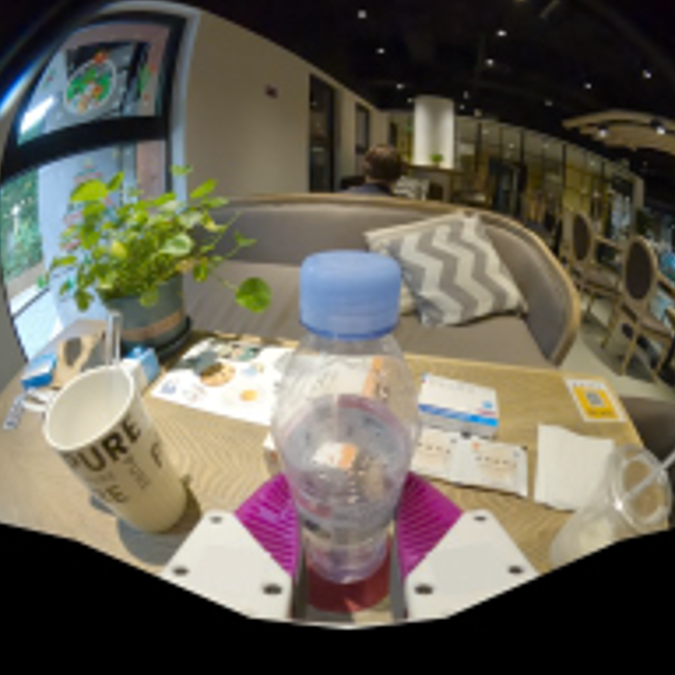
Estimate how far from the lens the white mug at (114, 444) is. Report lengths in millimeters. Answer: 144 mm
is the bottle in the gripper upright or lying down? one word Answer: upright
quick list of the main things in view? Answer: bottle, paper cup, potted plant, sofa, cushion, table, papers
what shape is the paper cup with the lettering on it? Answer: It's a tall round cup that tapers toward the base.
